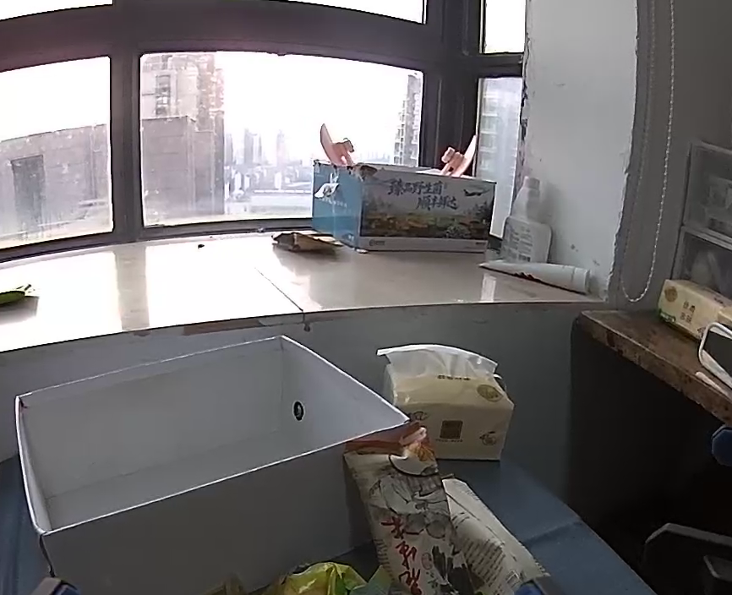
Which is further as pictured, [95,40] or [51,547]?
[95,40]

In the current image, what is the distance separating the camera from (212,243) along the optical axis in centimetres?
97.0

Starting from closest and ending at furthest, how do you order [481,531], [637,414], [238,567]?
[238,567]
[481,531]
[637,414]

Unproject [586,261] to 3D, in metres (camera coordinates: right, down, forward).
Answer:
(0.396, -0.083, 0.887)

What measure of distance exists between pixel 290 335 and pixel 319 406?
12.2 centimetres

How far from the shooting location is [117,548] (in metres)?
0.267

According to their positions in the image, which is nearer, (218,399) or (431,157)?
(218,399)

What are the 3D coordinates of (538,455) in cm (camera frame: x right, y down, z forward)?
(32.0, 27.1, 88.2)

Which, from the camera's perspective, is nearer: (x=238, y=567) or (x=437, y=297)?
(x=238, y=567)

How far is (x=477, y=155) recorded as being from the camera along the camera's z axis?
1.201m

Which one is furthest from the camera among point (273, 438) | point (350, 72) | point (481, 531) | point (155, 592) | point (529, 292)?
point (350, 72)

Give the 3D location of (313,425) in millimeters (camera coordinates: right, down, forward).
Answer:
(-55, 133, 528)

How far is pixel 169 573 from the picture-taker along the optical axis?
0.970 feet

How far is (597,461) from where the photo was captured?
98.3 cm

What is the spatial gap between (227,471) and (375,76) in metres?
0.987

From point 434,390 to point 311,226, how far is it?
0.679 m

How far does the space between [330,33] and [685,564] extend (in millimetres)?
1169

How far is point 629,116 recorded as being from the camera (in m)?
0.767

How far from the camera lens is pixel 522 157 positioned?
1011 millimetres

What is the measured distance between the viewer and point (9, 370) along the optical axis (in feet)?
1.509

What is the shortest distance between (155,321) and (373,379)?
286mm

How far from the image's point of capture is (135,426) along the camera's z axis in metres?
0.464

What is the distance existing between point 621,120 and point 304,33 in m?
0.660
